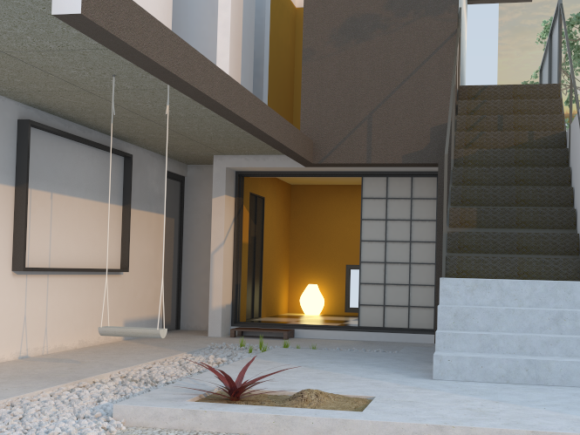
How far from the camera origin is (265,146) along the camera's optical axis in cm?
857

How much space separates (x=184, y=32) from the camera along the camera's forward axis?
34.5ft

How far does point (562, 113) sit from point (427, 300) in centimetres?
264

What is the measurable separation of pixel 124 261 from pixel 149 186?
1142mm

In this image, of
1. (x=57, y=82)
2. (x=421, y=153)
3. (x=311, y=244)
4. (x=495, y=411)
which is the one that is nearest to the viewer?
(x=495, y=411)

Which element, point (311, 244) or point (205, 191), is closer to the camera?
point (205, 191)

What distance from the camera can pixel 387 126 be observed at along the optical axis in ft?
28.2

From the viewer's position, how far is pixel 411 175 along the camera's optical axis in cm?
924

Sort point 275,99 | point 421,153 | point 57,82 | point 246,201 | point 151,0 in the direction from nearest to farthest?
point 57,82
point 421,153
point 151,0
point 246,201
point 275,99

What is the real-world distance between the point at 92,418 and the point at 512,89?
6096mm

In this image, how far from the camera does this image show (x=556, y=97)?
840cm

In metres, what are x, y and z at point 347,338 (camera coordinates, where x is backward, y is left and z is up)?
(-9.20, -0.69, -1.46)

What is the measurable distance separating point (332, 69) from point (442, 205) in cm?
199

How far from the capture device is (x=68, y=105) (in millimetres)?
6797

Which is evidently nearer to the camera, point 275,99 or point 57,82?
point 57,82

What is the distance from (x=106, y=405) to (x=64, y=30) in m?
2.23

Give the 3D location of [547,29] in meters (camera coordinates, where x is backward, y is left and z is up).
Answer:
(-13.93, -4.69, 3.44)

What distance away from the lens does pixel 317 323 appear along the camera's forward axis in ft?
32.7

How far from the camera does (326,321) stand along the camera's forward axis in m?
10.5

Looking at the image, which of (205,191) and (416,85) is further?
(205,191)

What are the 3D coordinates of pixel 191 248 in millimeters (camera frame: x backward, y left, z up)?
(-10263, 1295, -407)

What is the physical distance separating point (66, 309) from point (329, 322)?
383cm

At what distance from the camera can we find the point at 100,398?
15.9 feet
